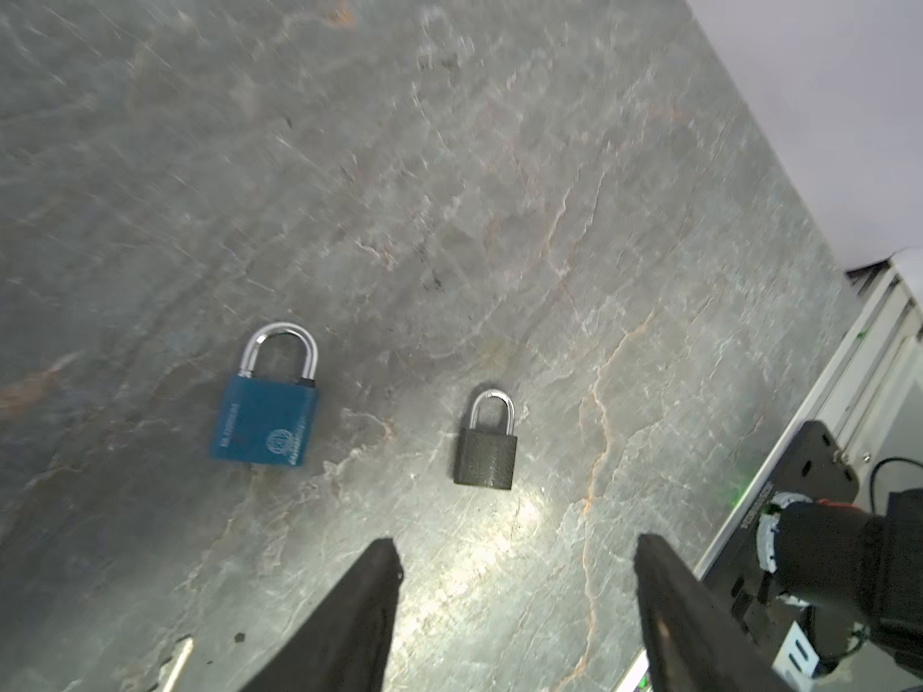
Q: Would it be false to say the dark padlock @ 486,450 is to the right of the blue padlock @ 267,412 from the camera's view?
A: no
Q: Suppose something hits the dark padlock @ 486,450 on the side opposite the blue padlock @ 267,412. Does the dark padlock @ 486,450 move left or right in the image?
A: left
